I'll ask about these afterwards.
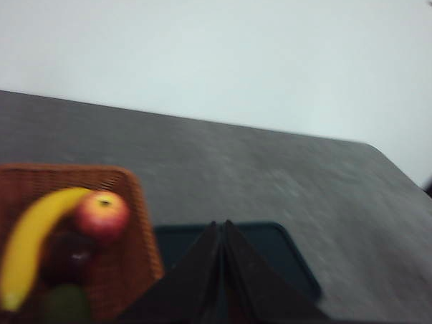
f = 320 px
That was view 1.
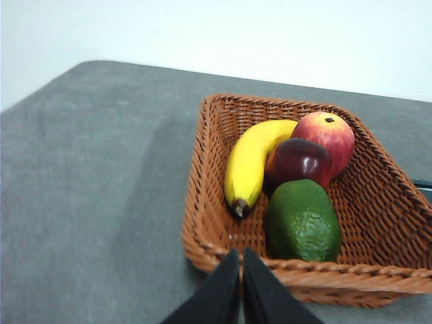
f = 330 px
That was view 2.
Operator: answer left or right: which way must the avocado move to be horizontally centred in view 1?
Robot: right
